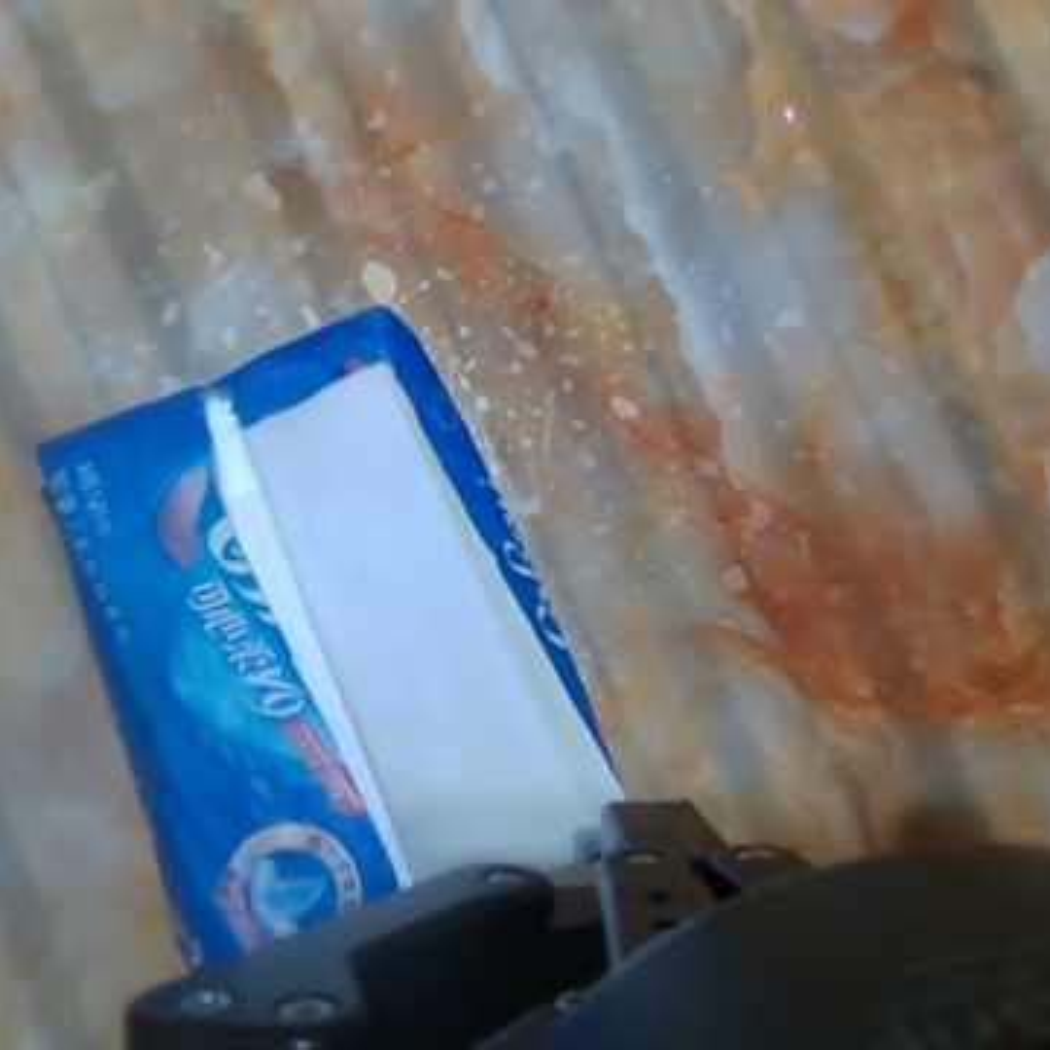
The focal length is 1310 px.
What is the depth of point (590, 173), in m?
0.352
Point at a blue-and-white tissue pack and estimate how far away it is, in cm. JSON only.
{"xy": [360, 724], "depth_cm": 27.9}
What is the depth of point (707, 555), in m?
0.342
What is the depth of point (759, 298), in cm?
34.8
